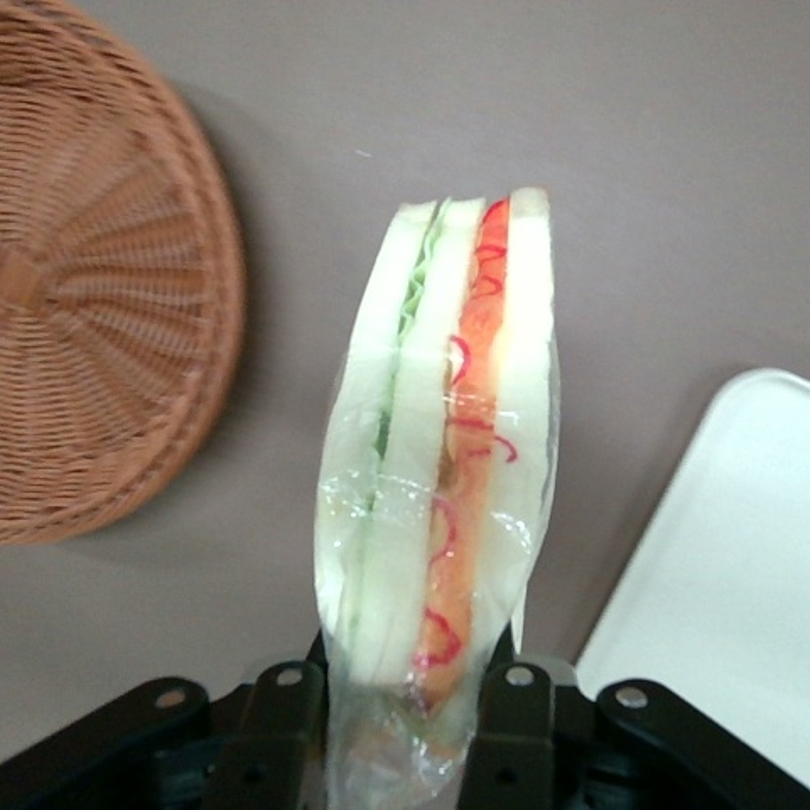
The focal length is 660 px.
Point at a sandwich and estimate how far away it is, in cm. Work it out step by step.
Pixel: (436, 456)
Opposite edges: (319, 486), (549, 511)
Size in the image = √((549 − 319)² + (511 − 486)²) = 231 px
Actual size ≈ 5.0 cm
Distance = focal length × actual size / size in the image = 660 × 5.0 / 231 = 14.3 cm
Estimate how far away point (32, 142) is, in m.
0.368
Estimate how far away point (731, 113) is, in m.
0.358
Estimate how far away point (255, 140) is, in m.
0.373
